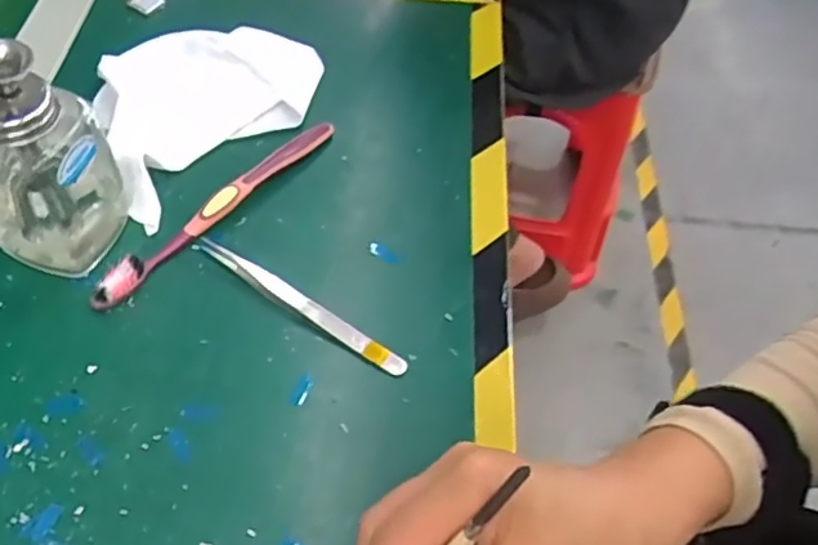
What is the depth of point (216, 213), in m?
0.406
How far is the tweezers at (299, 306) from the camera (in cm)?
37.6
